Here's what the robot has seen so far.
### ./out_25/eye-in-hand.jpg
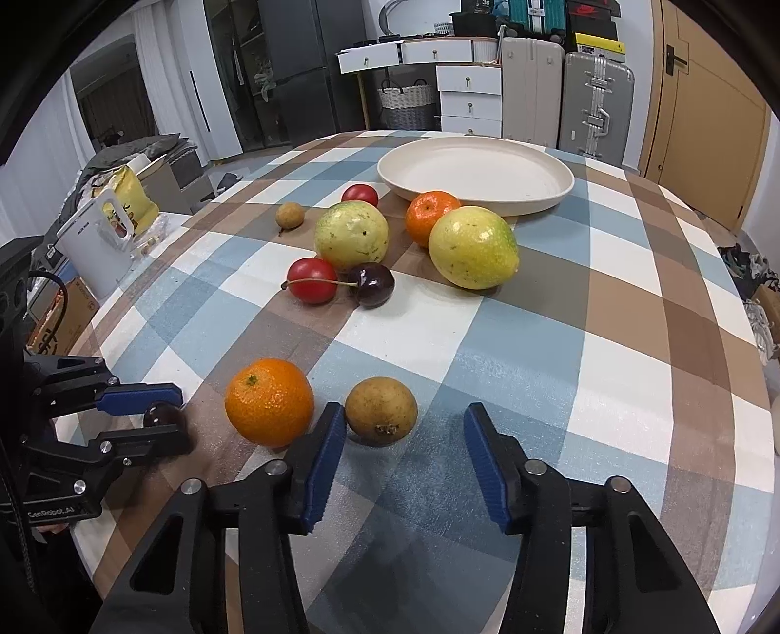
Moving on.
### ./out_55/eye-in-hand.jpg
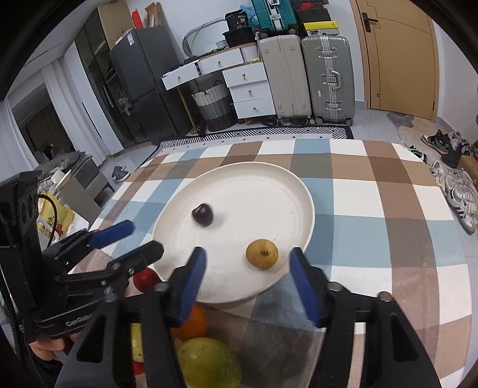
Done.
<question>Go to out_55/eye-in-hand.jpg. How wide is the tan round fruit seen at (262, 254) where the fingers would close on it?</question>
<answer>Around 3 cm across.</answer>
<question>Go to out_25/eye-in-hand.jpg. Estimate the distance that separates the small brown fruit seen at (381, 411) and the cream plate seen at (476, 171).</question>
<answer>That's roughly 29 cm.</answer>
